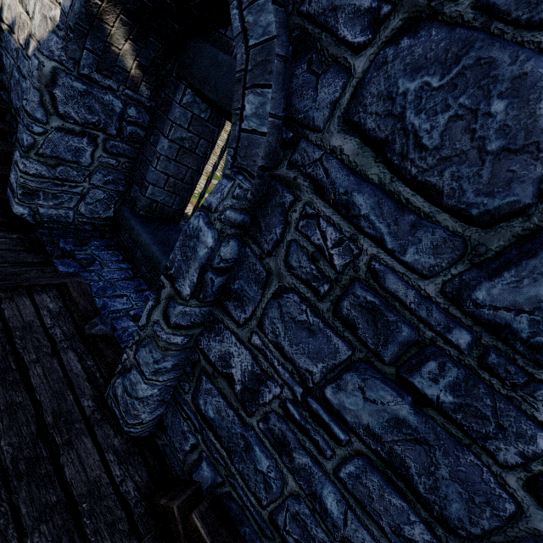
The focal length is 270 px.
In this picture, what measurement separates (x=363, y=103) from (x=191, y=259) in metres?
1.29

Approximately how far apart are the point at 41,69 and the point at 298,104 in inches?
128

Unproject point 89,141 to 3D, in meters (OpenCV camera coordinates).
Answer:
(-2.43, -1.74, 3.62)

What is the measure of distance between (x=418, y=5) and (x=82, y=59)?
3.54m

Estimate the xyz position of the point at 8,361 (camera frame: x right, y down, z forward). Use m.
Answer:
(-2.39, 0.82, 2.46)

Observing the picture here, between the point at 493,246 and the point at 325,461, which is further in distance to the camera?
the point at 325,461

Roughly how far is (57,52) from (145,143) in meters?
1.28

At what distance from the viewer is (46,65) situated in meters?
2.93

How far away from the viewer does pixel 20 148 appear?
337 centimetres

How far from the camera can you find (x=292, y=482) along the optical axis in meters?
1.72

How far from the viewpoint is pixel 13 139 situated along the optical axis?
14.1 ft

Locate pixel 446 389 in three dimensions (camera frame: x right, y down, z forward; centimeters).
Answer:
(79, 53, 122)

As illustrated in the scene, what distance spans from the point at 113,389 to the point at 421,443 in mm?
2434

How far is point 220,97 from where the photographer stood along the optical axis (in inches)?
120

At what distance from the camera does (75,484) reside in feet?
6.84

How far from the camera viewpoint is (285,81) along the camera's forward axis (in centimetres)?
153

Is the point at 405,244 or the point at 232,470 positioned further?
the point at 232,470

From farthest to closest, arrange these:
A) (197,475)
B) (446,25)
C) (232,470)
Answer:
(197,475)
(232,470)
(446,25)

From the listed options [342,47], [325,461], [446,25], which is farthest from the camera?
[325,461]

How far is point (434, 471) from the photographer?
127cm

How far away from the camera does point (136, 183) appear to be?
423 centimetres

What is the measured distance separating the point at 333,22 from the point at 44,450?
3493mm

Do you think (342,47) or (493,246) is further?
(342,47)
